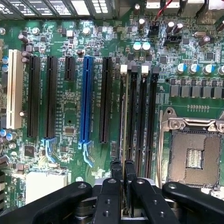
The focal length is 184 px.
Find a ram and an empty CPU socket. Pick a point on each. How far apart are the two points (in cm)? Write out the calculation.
Ram: at (122, 121), depth: about 19.7 cm
Empty CPU socket: at (196, 154), depth: about 18.9 cm
Gap across the image: about 8.3 cm
Depth gap = 19.7 - 18.9 = 0.8 cm
Straight-line distance = sqrt(gap across the image^2 + depth gap^2) = sqrt(8.3^2 + 0.8^2) = 8.3 cm
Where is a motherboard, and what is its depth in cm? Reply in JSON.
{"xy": [67, 117], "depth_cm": 20.6}
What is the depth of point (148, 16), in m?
0.190
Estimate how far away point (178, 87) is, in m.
0.185
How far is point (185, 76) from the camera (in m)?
0.188
